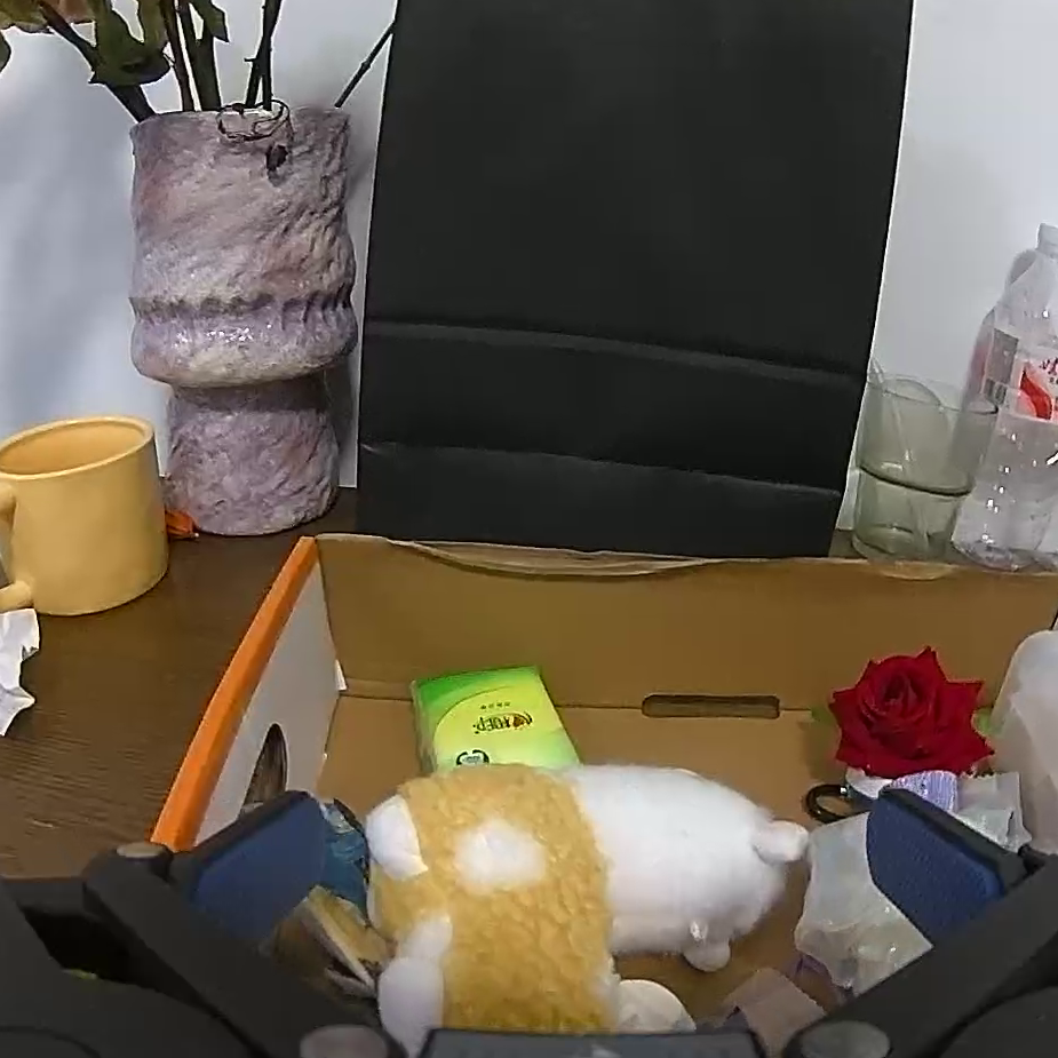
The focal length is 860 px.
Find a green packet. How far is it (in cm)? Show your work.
Position in the image: (477, 717)
Opposite edges: (418, 727), (557, 715)
Apparent span = √((557 - 418)² + (727 - 715)²) = 140 px
Real span ≈ 4.9 cm
Distance = focal length × real span / apparent span = 860 × 4.9 / 140 = 30.1 cm
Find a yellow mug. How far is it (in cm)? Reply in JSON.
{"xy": [71, 500], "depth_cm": 34.3}
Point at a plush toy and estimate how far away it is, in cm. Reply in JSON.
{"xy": [509, 888], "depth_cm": 18.8}
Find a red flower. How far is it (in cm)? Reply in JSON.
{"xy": [903, 717], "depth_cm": 28.2}
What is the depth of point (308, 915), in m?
0.19
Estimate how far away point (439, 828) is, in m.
0.20
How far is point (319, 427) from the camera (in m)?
0.47
